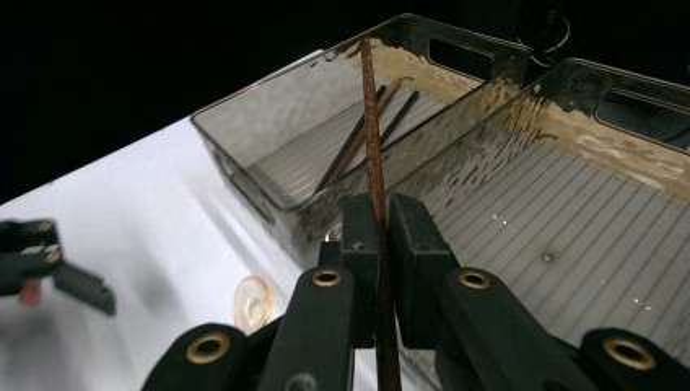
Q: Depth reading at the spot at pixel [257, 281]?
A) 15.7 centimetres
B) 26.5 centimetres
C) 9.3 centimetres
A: B
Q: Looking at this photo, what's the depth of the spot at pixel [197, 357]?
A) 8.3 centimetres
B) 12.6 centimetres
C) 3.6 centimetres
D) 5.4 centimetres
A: D
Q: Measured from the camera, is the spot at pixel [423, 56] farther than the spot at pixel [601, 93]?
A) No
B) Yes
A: B
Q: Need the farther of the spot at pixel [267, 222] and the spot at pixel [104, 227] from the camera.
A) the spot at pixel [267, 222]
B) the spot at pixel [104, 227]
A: B
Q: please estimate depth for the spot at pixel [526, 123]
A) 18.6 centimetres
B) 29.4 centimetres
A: B
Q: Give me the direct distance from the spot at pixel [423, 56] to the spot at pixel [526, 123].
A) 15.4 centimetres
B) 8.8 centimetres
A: A
